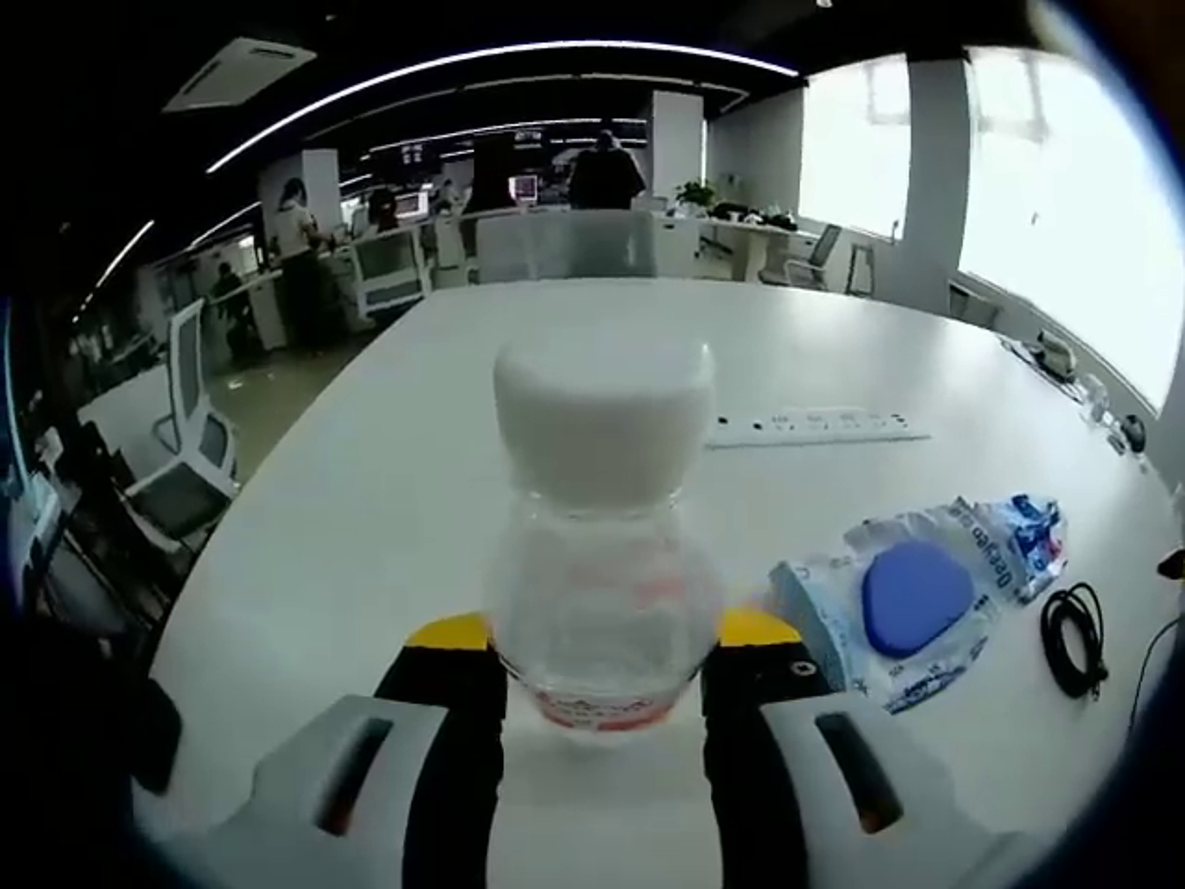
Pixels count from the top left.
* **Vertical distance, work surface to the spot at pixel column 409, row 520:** 0.0 cm
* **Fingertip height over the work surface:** 8.0 cm
